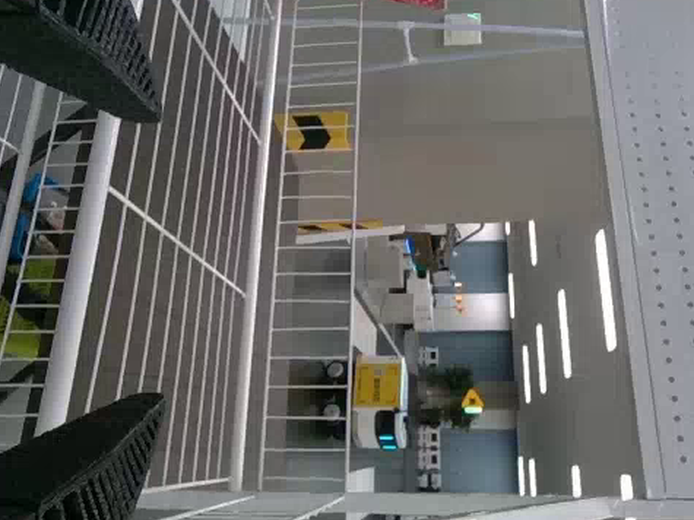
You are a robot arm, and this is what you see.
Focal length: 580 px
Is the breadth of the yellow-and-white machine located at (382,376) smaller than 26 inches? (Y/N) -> Y
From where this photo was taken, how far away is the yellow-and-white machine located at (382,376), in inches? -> approx. 189.9 inches
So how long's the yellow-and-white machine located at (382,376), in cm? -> approx. 74.9 centimetres
